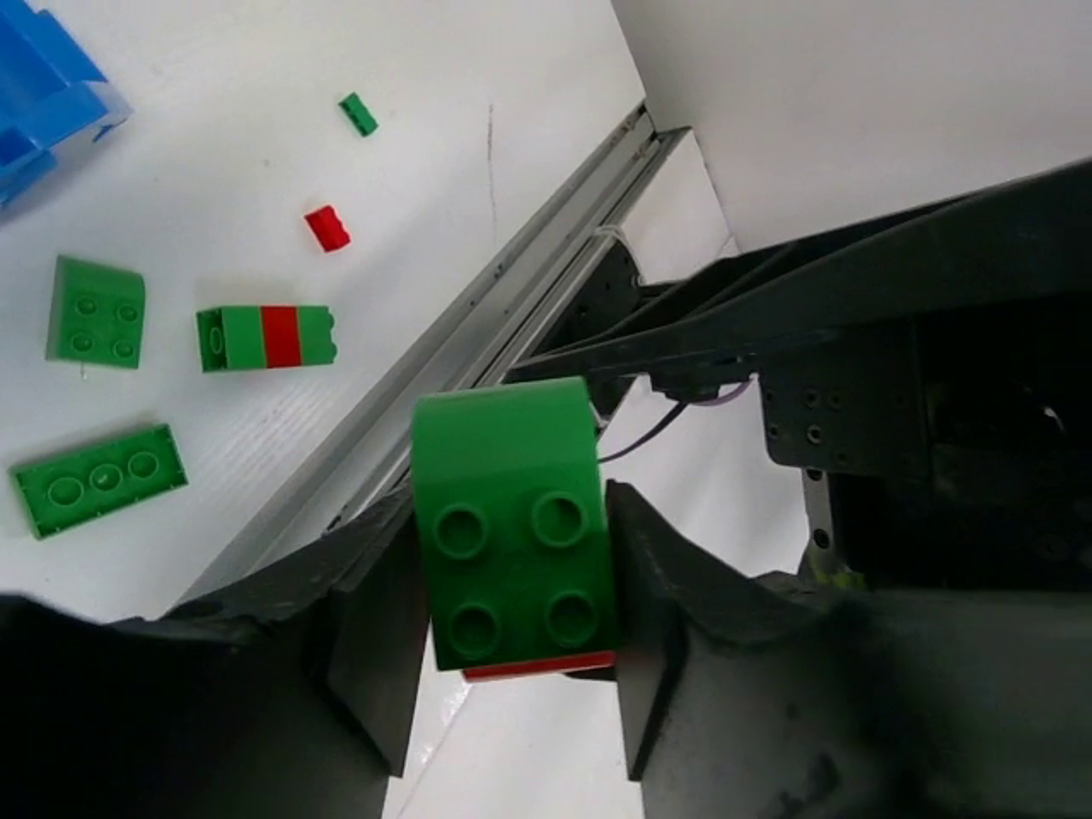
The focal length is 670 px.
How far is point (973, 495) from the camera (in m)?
0.146
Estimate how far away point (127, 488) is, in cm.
30.7
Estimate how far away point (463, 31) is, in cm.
47.5
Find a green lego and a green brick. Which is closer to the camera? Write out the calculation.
Green lego: at (505, 470), depth ≈ 11.4 cm
Green brick: at (96, 316), depth ≈ 29.0 cm
Compare the depths: 11.4 < 29.0
Closer: green lego
